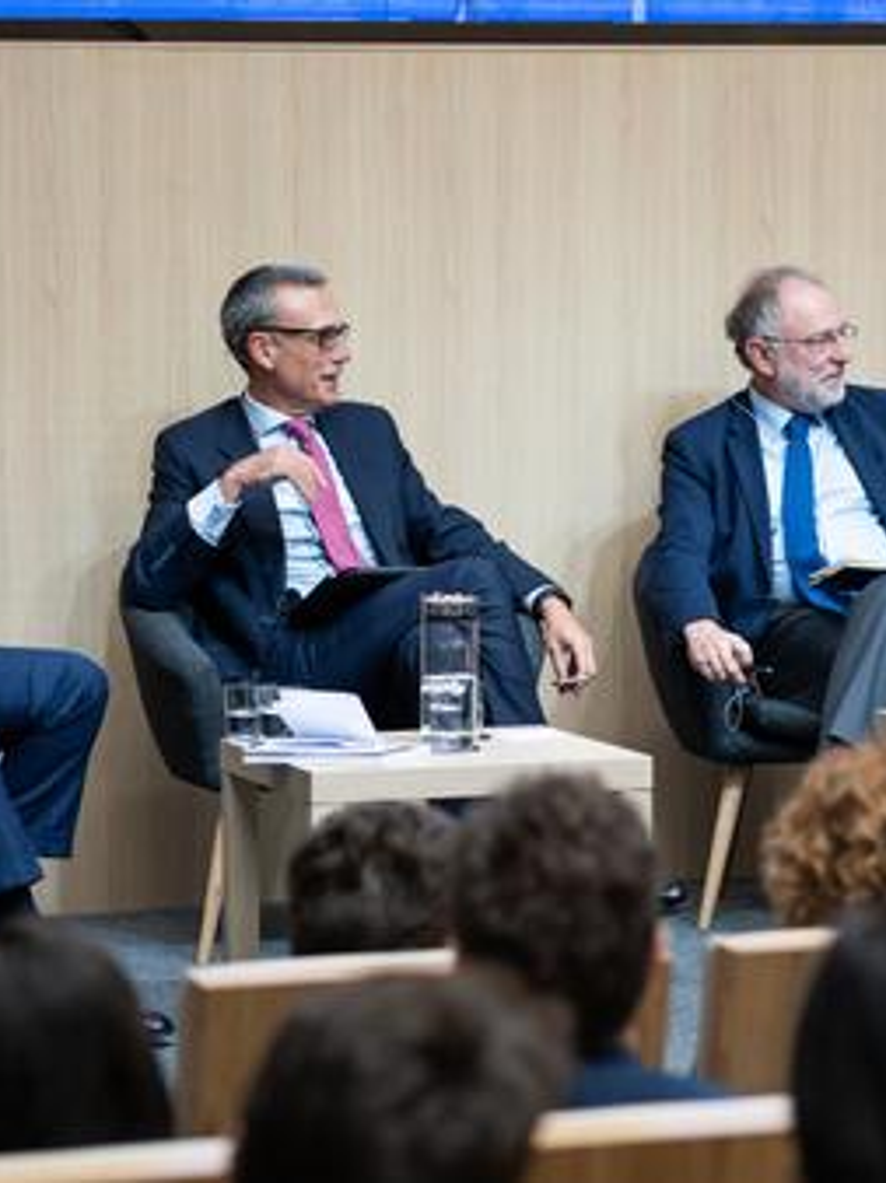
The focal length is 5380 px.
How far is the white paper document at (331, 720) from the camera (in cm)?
911.5
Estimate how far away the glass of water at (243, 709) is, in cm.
917.4
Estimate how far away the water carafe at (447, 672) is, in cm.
922.1
